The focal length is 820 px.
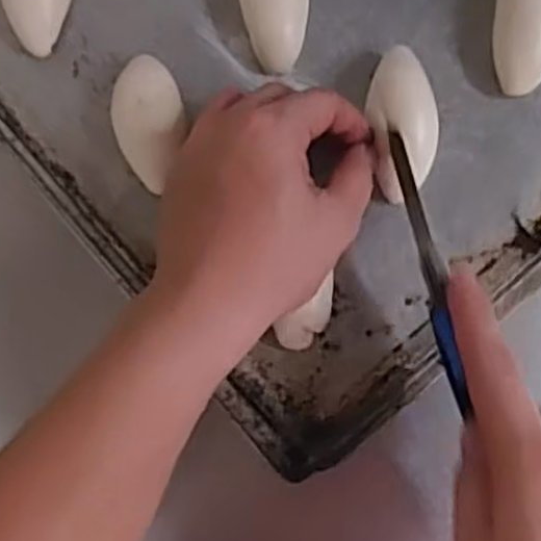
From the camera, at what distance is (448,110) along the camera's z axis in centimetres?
43.5

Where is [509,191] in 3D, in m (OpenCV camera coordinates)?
(0.125, -0.041, 0.424)

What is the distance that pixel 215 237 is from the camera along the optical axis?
34.1 centimetres

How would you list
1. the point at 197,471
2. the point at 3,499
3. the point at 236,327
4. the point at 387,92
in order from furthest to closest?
the point at 197,471 → the point at 387,92 → the point at 236,327 → the point at 3,499

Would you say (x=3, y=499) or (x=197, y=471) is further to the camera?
(x=197, y=471)

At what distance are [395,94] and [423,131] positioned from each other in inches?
0.94

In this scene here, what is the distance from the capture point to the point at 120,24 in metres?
0.449

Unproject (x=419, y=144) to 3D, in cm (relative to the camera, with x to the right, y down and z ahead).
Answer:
(7.6, -6.4, 41.2)

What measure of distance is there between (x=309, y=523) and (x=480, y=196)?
210mm

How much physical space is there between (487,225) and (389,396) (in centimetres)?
10.2

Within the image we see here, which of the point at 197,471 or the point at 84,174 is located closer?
the point at 84,174

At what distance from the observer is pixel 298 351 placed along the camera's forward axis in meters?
0.423

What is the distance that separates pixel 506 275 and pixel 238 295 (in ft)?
0.508

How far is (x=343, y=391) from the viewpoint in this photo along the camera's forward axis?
425mm

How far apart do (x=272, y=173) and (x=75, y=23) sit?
0.576 ft

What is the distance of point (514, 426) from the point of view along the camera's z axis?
32.2 centimetres

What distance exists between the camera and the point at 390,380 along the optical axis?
418 mm

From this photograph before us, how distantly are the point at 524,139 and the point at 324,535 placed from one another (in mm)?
248

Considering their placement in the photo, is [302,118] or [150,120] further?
[150,120]

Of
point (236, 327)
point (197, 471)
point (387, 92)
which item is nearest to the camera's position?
point (236, 327)

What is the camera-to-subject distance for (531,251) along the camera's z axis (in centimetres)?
42.0

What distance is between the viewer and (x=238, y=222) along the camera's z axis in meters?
0.342

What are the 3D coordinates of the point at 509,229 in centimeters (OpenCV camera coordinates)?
(12.4, -2.1, 42.1)
